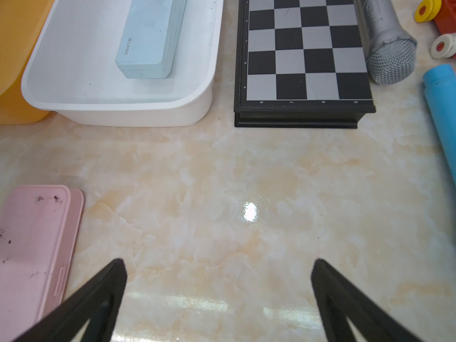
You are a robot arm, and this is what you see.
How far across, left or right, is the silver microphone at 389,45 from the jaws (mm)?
204 millimeters right

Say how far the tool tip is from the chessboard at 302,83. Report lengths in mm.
226 millimeters

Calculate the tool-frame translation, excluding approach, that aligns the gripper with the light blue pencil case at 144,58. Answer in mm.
100 millimeters left, 92 millimeters up

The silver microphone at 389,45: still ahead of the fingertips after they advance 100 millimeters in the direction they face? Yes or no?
yes

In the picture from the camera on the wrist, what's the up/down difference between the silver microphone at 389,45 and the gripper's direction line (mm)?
105 millimeters up

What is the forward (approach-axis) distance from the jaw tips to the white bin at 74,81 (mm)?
265 millimeters

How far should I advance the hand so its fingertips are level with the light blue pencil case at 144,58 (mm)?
217 millimeters

